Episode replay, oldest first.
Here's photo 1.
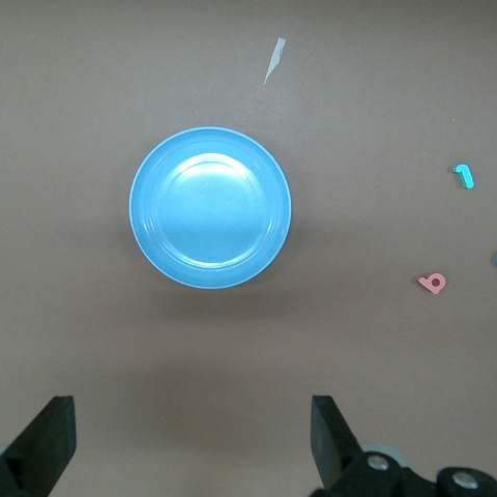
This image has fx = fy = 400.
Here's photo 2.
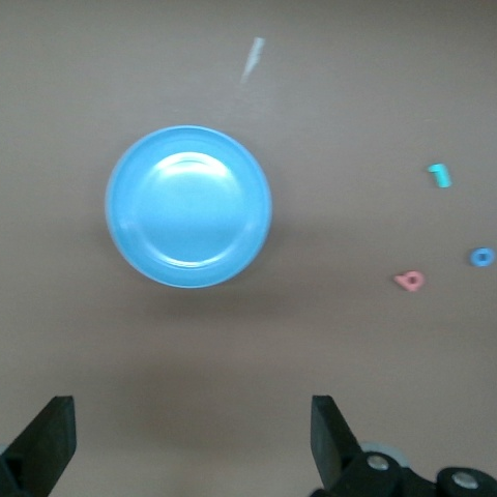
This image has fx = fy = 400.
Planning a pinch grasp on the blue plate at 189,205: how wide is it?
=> 20.2 cm.
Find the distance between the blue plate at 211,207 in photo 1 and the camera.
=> 51.0 cm.
